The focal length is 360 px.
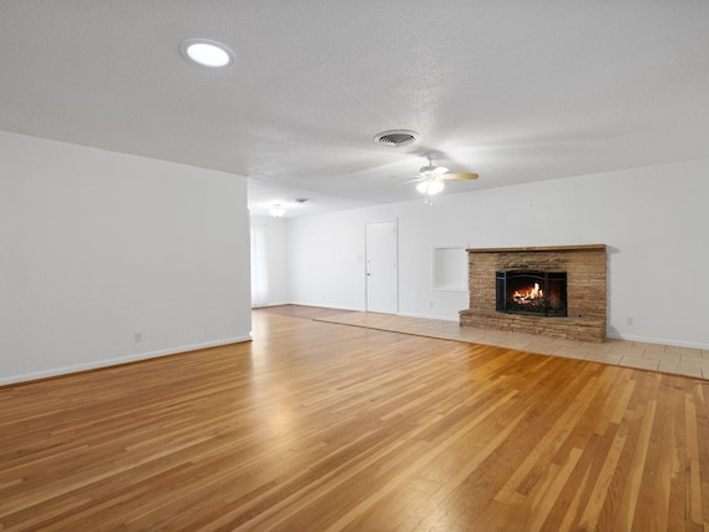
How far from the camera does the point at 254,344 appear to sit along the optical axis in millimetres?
5532

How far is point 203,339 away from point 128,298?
1149 millimetres

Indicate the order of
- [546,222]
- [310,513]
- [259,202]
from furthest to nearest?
[259,202] > [546,222] > [310,513]

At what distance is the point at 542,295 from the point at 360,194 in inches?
148

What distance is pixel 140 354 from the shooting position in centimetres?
462

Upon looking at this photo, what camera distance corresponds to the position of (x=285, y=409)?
3.05 m

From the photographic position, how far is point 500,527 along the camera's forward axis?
65.2 inches

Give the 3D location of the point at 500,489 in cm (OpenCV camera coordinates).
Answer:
(78, 119, 194)

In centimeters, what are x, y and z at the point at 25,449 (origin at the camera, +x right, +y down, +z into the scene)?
(-220, 123, 246)

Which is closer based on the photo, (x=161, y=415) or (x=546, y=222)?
(x=161, y=415)

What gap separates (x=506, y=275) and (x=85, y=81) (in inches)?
245

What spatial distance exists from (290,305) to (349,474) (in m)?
8.64

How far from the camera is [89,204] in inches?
167

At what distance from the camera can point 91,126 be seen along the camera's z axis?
3.56 m

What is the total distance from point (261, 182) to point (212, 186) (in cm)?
92

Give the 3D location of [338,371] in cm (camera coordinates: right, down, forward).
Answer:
(-18, 118, 406)

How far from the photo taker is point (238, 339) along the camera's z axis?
5.63 m

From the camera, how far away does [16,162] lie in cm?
379

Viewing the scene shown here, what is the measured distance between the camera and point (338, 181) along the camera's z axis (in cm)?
592

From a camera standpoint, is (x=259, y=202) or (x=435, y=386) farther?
(x=259, y=202)

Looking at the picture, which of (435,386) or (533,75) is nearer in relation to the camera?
(533,75)

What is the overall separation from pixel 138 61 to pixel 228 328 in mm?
3896

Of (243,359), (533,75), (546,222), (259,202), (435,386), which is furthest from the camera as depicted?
(259,202)
